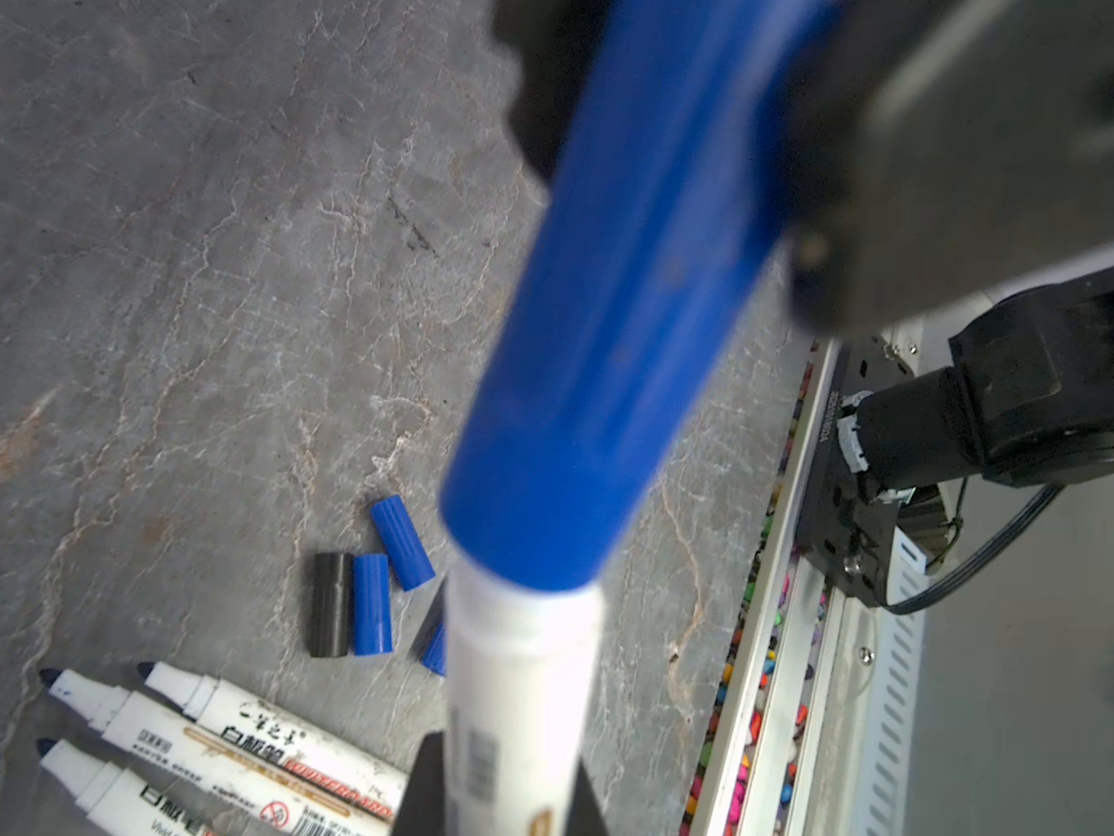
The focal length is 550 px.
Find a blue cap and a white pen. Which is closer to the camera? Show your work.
Blue cap: pixel (400, 538), depth: about 21.3 cm
White pen: pixel (123, 804), depth: about 15.8 cm
Depths: 15.8 < 21.3
Closer: white pen
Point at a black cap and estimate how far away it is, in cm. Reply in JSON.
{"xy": [329, 634], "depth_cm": 19.2}
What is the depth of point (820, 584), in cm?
33.2
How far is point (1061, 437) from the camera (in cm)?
26.2
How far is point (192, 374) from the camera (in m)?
0.207
